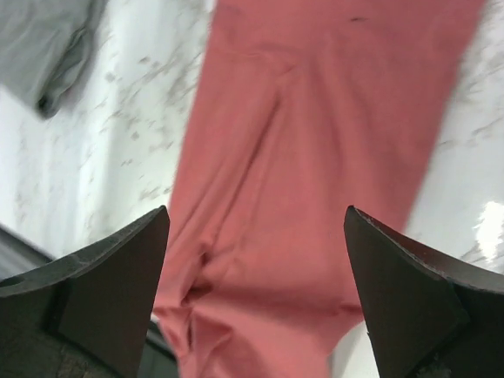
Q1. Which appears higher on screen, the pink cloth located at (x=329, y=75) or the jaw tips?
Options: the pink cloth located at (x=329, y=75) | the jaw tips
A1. the pink cloth located at (x=329, y=75)

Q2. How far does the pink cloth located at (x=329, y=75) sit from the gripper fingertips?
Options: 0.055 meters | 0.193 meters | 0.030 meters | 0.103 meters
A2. 0.193 meters

